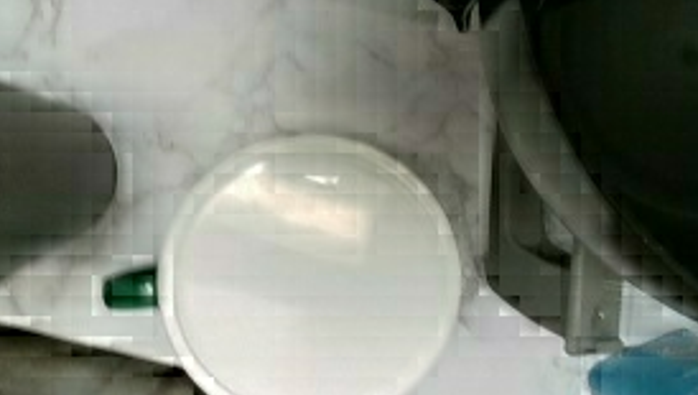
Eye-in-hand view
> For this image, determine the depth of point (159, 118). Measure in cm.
36.2
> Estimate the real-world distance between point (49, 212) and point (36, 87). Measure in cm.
12.1
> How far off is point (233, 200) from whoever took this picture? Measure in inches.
11.0
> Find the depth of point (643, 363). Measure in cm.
34.9
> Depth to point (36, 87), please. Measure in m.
0.358
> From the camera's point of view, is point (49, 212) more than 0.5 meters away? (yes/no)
No
